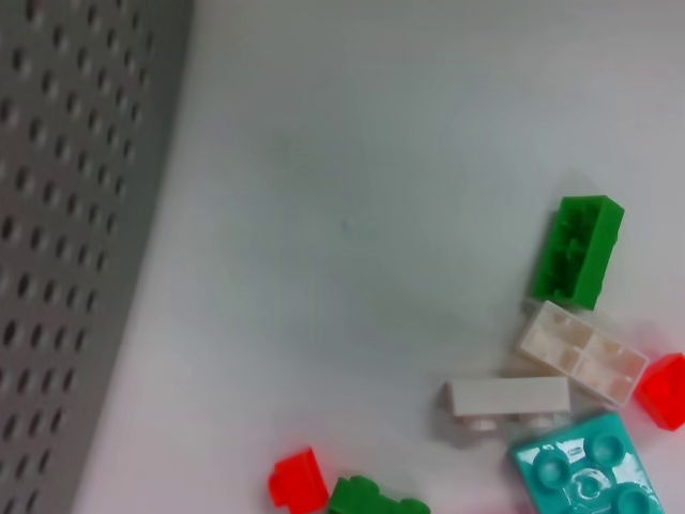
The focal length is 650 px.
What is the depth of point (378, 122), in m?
0.207
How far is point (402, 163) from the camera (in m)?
0.204
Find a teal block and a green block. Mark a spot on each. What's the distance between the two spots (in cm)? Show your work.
Teal block: at (583, 471), depth ≈ 18.0 cm
Green block: at (578, 253), depth ≈ 18.7 cm
Gap across the image ≈ 6.0 cm
Depth gap = 18.7 − 18.0 = 0.7 cm
Distance = √(gap across the image² + depth gap²) = √(6.0² + 0.7²) = 6.0 cm
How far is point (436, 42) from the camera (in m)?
0.209
